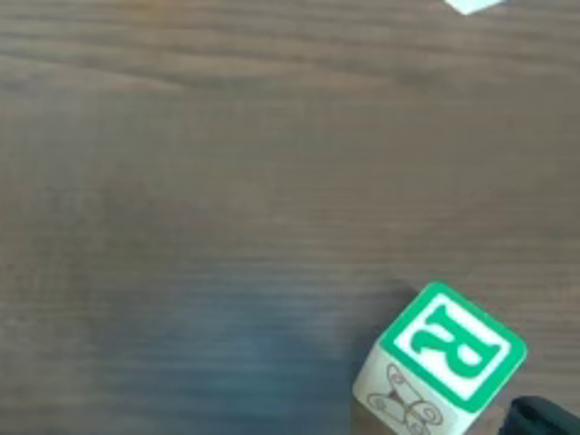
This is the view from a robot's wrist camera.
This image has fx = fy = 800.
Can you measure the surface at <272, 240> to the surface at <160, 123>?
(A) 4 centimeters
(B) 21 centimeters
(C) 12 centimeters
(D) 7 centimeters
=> (D) 7 centimeters
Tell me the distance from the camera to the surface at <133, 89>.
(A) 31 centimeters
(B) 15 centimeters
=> (A) 31 centimeters
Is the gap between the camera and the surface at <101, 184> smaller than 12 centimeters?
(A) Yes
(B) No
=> (B) No
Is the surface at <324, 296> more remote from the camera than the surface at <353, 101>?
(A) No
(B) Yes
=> (A) No
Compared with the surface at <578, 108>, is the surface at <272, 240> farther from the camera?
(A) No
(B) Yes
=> (A) No
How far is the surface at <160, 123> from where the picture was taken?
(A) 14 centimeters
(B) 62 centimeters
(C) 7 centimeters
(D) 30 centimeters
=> (D) 30 centimeters
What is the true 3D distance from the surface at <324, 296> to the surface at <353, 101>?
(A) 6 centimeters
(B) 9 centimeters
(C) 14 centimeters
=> (B) 9 centimeters
